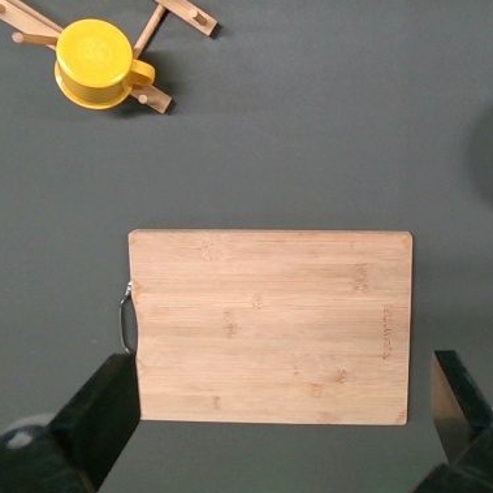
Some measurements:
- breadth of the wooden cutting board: 32.7 cm
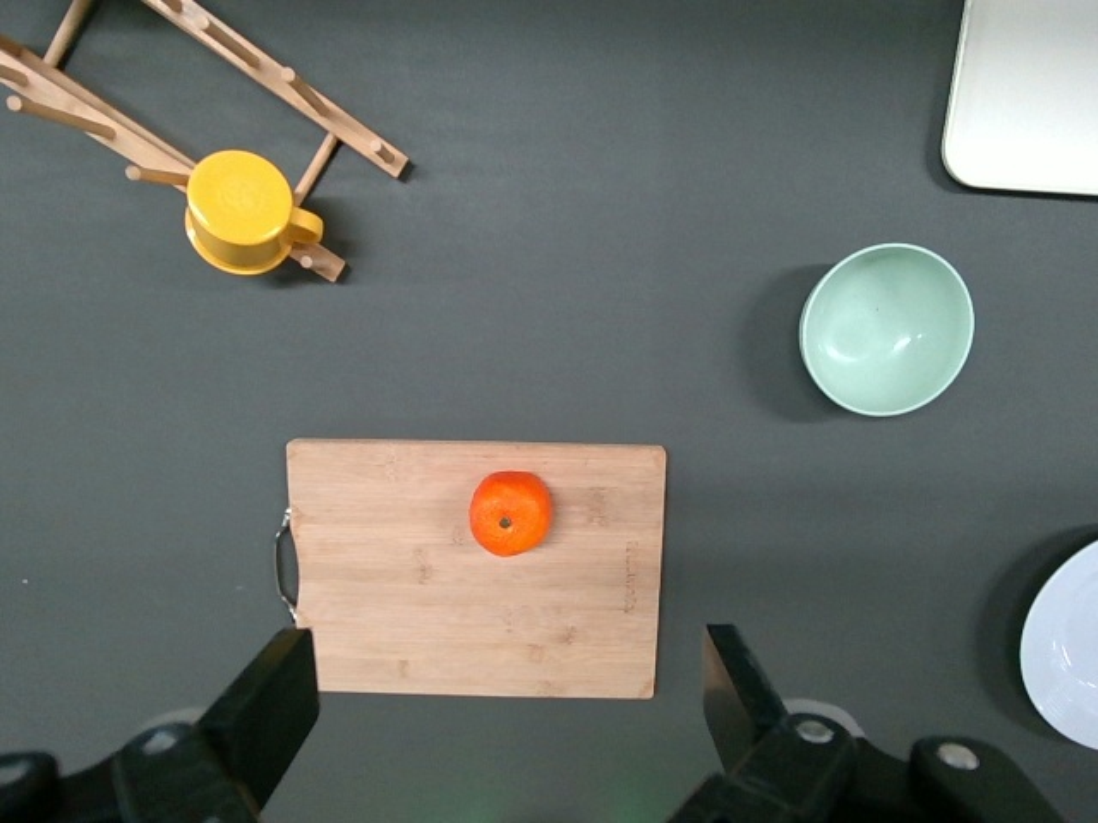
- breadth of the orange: 6.7 cm
